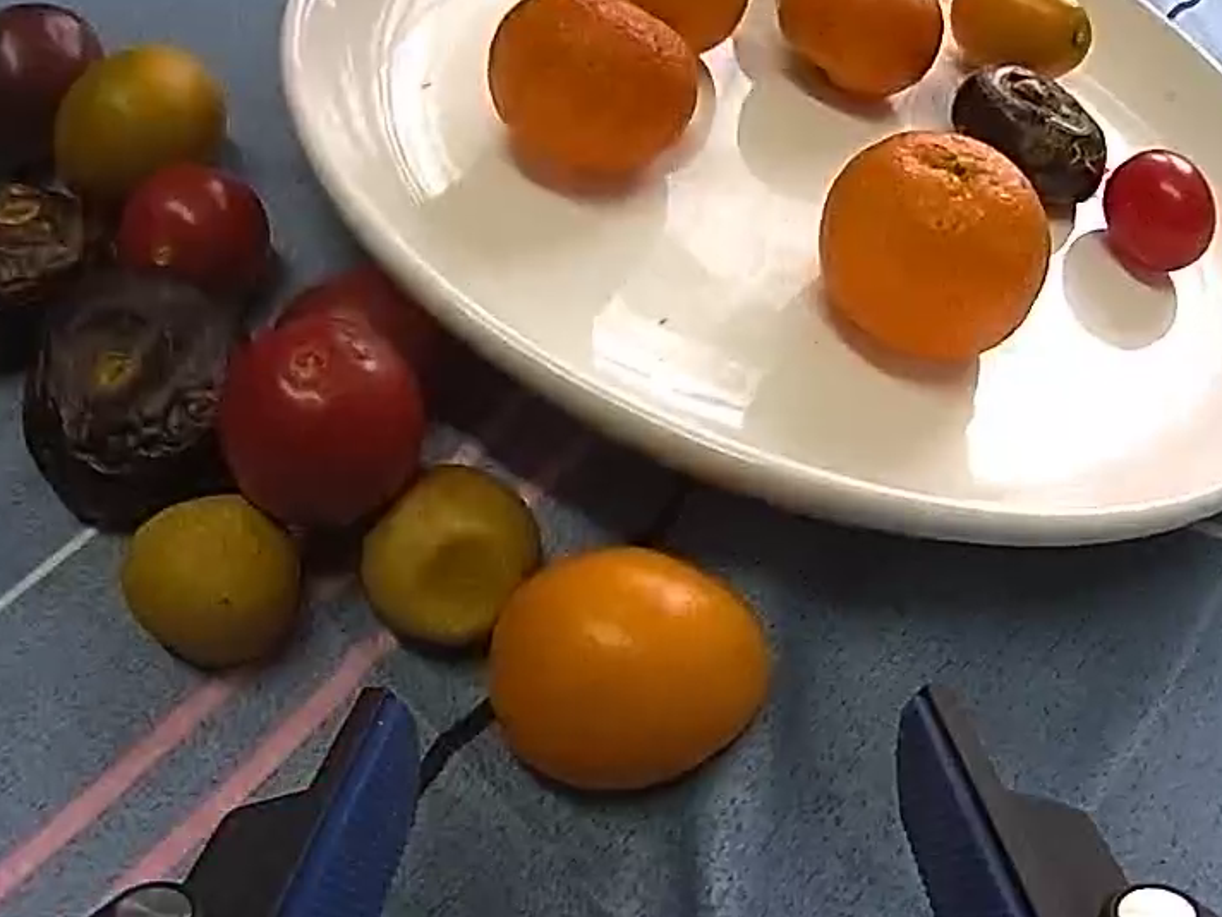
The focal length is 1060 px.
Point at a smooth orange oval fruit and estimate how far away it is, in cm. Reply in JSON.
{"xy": [623, 663], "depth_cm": 13.7}
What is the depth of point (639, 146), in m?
0.209
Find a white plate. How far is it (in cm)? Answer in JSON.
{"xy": [671, 315], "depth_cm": 20.4}
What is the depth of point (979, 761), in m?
0.098
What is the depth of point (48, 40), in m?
0.194
